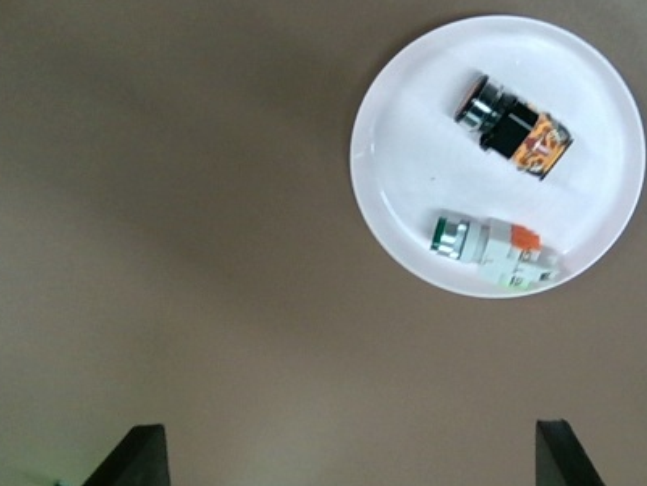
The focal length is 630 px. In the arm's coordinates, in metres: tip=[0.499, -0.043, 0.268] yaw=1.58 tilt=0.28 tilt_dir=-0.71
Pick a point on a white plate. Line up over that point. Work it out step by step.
White plate: at (418, 167)
Going straight down, the gripper lands at: (447, 167)
Error right in the picture ≈ -0.019 m
Error up in the picture ≈ 0.000 m
Picture right, in the arm's axes = (cos(yaw), sin(yaw)) = (cos(1.58), sin(1.58)) = (-0.009, 1.000)
Picture up, in the arm's axes = (-sin(yaw), cos(yaw)) = (-1.000, -0.009)
Move = error right × picture right + error up × picture up = -0.019 × (-0.009, 1.000) + 0.000 × (-1.000, -0.009) = (0.000, -0.019) m
New position = tip + move = (0.499, -0.043) + (0.000, -0.019) = (0.499, -0.062) m
Distance to move = √(0.000² + (-0.019)²) = 0.019 m
Lined up already (within 0.02 m)? 0.019 < 0.02, so yes
